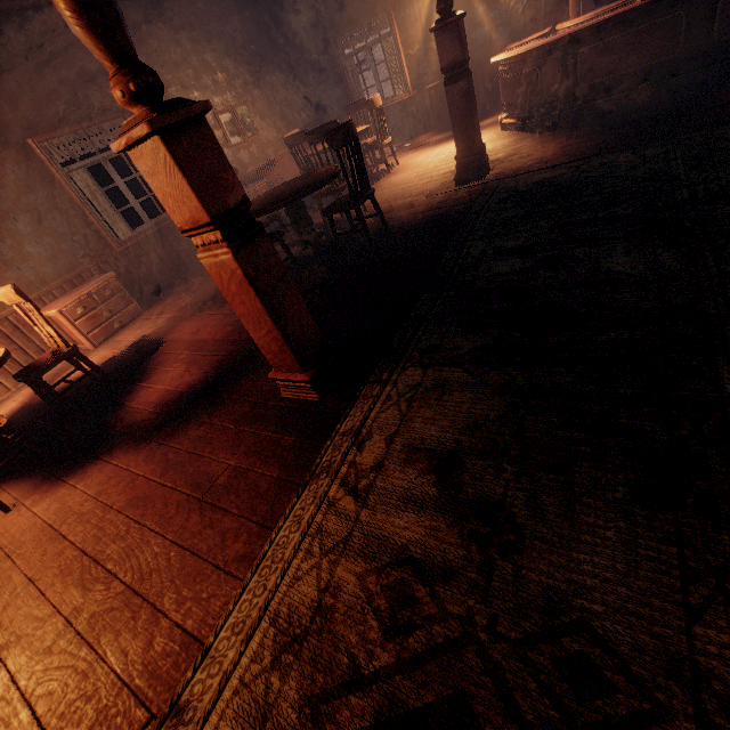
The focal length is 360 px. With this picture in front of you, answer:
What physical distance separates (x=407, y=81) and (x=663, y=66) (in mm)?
5271

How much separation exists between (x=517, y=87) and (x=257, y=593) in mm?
7119

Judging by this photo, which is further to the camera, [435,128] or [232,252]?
[435,128]

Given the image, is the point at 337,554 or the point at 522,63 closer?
the point at 337,554

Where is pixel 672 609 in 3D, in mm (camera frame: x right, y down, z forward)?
(878, 698, 1042)

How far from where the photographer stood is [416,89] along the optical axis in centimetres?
834

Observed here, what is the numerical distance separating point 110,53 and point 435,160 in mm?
5852

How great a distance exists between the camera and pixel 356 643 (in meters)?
1.26

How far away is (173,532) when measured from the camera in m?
1.99

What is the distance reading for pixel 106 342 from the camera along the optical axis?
16.9 ft

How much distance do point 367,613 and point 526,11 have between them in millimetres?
9696

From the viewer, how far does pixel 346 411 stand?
7.25ft

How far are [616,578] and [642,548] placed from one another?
0.14m

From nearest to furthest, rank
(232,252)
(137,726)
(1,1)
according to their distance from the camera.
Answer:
(137,726) < (232,252) < (1,1)

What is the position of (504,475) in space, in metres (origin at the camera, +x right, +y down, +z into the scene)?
(0.58, 0.46, 1.52)

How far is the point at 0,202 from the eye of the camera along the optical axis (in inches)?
187

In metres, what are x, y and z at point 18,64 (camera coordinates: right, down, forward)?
(-4.61, -4.00, 4.86)

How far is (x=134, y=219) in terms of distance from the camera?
7512 mm

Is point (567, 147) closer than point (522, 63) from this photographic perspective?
Yes

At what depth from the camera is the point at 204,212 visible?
5.69 ft

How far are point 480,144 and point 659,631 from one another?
5.70 metres

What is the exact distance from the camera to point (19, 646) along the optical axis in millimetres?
1786

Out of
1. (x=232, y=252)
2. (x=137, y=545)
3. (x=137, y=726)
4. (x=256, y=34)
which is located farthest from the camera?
(x=256, y=34)
